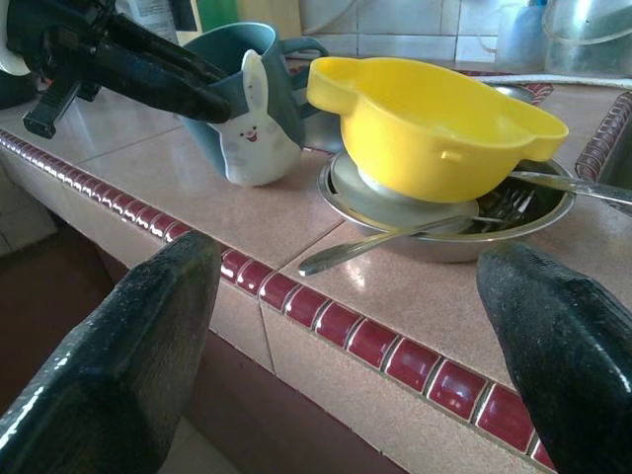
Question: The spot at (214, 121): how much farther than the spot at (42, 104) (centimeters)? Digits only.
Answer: 4.1

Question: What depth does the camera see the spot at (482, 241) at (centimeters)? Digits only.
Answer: 18.1

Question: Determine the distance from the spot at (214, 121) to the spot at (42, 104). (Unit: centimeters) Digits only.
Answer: 8.2

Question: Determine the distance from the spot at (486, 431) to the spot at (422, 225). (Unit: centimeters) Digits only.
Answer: 9.9

